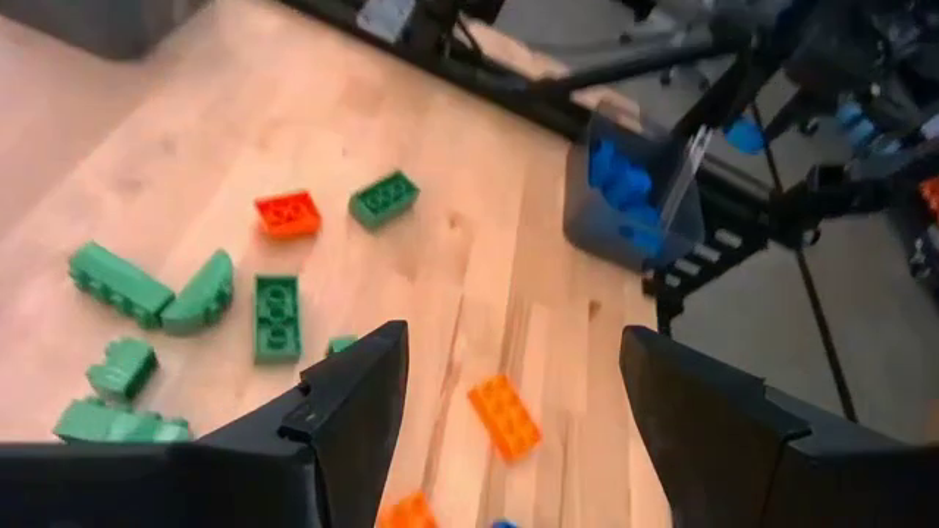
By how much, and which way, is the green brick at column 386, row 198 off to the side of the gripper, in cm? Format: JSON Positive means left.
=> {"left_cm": 9.5}
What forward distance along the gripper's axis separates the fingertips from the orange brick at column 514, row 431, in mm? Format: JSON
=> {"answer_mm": 218}
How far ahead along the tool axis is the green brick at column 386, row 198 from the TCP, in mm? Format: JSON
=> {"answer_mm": 353}
